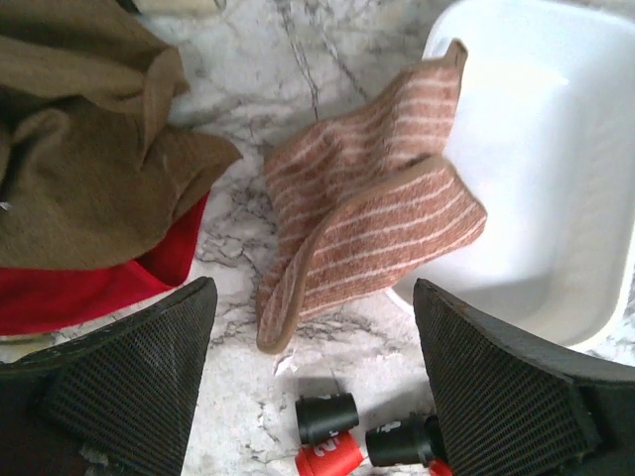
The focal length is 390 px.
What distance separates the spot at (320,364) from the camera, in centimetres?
Roughly 30.6 centimetres.
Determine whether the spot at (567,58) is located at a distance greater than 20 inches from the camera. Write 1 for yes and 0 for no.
0
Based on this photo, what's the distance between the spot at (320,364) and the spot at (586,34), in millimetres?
Roughly 322 millimetres.
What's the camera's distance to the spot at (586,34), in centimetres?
Roughly 28.9 centimetres.
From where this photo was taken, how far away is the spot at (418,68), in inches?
Roughly 10.3 inches.
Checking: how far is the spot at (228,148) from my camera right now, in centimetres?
Roughly 29.8 centimetres.
